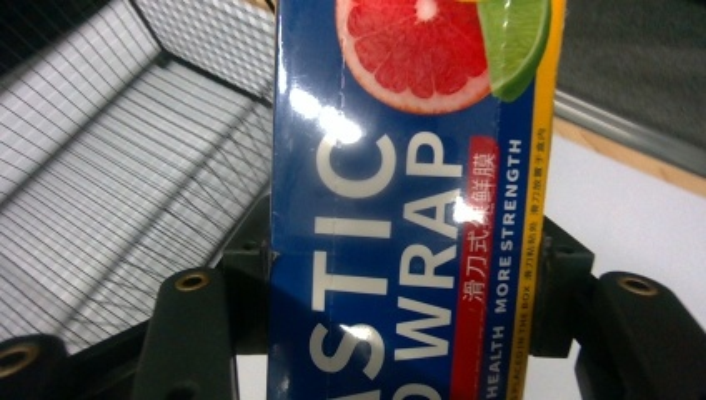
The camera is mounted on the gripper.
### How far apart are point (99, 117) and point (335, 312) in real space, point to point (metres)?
0.414 metres

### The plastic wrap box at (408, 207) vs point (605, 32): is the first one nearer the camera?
yep

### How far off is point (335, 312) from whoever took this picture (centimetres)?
6.6 centimetres

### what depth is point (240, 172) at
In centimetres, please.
34.5 centimetres

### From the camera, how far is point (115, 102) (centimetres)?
37.9 centimetres

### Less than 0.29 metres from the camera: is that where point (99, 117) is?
nope

